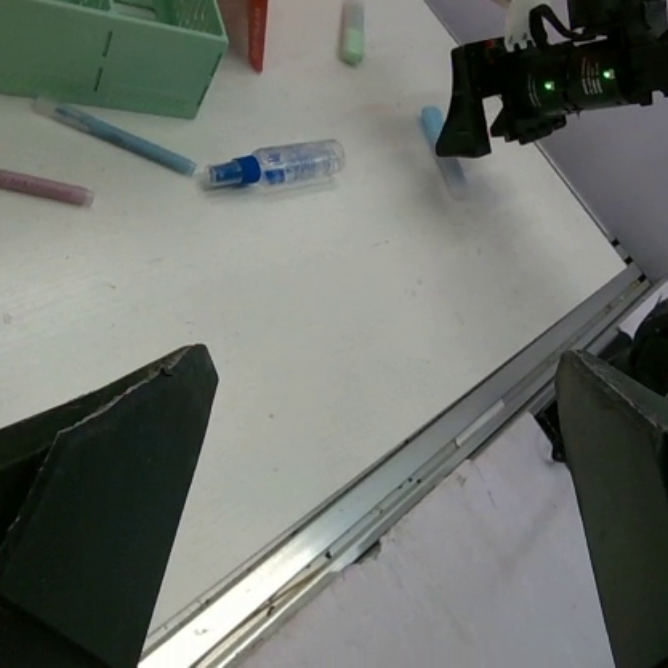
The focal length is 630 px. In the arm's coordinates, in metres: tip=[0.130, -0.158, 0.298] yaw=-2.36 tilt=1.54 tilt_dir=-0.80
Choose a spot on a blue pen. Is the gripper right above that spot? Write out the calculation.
Blue pen: at (66, 114)
Going straight down, the gripper lands at: (113, 584)
Offset right in the image: about -0.123 m
Offset up in the image: about 0.304 m
Image right, in the arm's axes = (cos(yaw), sin(yaw)) = (cos(-2.36), sin(-2.36)) = (-0.710, -0.704)
Image up, in the arm's axes = (-sin(yaw), cos(yaw)) = (0.704, -0.710)
Move = offset right * image right + offset up * image up = -0.123 * (-0.710, -0.704) + 0.304 * (0.704, -0.710) = (0.301, -0.129) m
New position = tip + move = (0.130, -0.158) + (0.301, -0.129) = (0.431, -0.287) m
Distance to move = sqrt(0.301^2 + (-0.129)^2) = 0.327 m
Lined up (within 0.02 m)? 0.327 >= 0.02, so no
